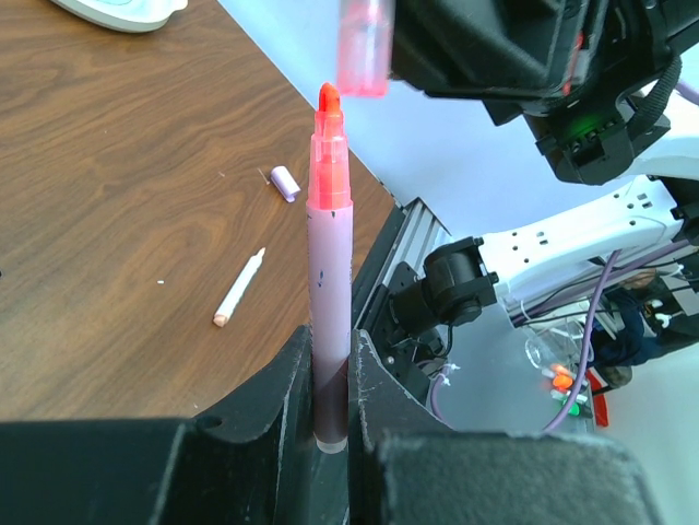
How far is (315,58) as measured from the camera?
722 mm

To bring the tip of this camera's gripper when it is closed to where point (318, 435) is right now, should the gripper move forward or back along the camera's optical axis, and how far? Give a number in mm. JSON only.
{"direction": "back", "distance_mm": 26}

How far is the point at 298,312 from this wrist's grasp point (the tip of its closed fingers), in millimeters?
326

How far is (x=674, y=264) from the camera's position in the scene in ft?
2.191

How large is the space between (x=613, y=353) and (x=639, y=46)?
1285 mm

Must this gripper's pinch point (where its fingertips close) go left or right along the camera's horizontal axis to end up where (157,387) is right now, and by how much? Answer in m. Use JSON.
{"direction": "left", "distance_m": 0.146}

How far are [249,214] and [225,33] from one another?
0.328 meters

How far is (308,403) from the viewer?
10.6 cm

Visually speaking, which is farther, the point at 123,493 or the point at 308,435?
the point at 308,435

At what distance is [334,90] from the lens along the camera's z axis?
0.087 metres

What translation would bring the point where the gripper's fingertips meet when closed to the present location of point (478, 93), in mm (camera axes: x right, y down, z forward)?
(53, -87, 7)

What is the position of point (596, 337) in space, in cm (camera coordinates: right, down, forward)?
(74.5, 22.1, 130.8)

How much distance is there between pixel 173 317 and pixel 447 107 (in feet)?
1.786

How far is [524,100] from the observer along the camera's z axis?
15.5 cm

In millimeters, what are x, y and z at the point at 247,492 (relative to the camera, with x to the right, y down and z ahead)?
(-14, 28, 53)

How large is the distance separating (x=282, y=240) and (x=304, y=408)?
417mm

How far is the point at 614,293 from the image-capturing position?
1292 mm

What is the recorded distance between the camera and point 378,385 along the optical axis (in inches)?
3.67

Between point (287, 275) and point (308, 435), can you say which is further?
point (287, 275)

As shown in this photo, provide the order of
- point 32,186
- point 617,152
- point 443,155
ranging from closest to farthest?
point 617,152
point 32,186
point 443,155

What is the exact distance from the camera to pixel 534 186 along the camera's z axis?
0.722 m

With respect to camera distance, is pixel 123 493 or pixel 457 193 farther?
pixel 457 193

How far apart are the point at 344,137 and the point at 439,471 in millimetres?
75

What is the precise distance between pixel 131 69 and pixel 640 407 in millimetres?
2878

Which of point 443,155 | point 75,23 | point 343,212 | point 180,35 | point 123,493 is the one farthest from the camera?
point 443,155

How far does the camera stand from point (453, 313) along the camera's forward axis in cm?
49.0

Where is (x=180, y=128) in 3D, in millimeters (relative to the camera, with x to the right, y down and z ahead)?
(-196, -153, 473)
